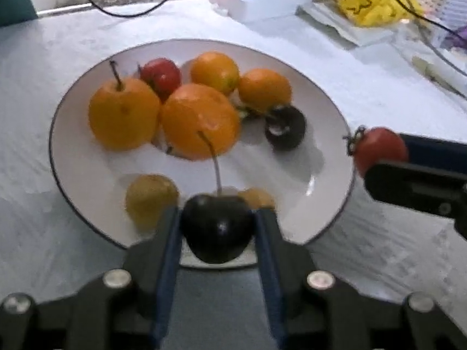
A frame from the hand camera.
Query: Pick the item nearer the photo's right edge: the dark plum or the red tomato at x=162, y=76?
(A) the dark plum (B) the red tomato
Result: (A) the dark plum
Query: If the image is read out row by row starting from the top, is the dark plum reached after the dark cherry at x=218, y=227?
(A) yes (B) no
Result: (B) no
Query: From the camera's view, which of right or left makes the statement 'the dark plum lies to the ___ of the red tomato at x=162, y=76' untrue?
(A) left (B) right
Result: (A) left
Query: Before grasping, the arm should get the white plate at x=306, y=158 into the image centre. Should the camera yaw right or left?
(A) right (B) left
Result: (A) right
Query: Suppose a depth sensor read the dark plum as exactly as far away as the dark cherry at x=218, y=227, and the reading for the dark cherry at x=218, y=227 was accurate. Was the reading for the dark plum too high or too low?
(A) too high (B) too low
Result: (B) too low
